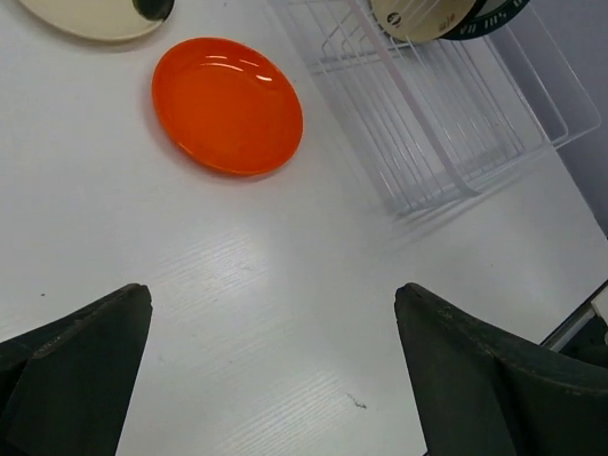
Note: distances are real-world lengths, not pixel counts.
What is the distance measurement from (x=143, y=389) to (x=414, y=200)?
0.35 m

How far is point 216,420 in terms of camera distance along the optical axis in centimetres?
33.5

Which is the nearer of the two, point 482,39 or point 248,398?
point 248,398

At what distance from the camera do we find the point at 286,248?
1.369 ft

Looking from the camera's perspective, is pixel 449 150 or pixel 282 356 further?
pixel 449 150

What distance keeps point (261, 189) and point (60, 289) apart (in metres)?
0.19

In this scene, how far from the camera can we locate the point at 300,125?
0.46m

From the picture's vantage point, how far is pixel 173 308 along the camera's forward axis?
34.8cm

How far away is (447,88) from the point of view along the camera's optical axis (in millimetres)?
629

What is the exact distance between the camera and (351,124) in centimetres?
51.6

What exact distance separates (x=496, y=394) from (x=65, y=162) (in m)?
0.36

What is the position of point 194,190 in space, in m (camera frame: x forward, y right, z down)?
(0.392, -0.096, -0.033)

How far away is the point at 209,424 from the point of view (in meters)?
0.33

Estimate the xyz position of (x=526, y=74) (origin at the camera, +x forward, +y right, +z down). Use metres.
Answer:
(0.759, 0.372, -0.256)

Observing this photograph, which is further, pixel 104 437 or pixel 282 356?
pixel 282 356

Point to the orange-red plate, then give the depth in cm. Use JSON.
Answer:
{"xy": [228, 105], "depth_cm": 43.6}

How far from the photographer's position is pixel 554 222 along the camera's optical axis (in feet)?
2.12

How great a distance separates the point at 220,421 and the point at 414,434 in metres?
0.19
